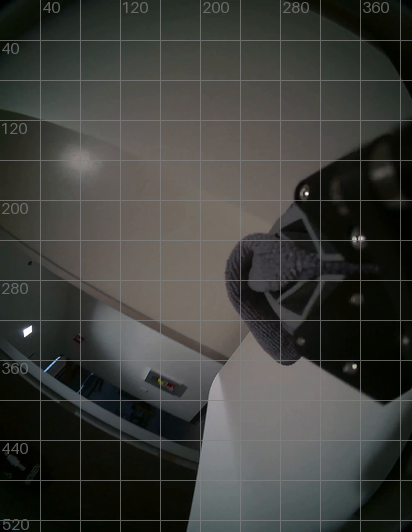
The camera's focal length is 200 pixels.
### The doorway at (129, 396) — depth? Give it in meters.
3.284

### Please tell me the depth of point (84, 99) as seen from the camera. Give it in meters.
0.213

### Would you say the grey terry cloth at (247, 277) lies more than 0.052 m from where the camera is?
yes

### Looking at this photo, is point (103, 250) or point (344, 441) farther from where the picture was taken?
point (103, 250)

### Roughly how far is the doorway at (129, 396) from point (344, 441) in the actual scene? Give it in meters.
4.083

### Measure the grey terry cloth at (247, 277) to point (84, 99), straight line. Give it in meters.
0.304

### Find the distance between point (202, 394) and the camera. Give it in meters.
2.761

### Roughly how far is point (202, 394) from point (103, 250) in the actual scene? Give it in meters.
2.902

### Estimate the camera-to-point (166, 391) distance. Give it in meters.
2.909

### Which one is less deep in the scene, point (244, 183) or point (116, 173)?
point (244, 183)

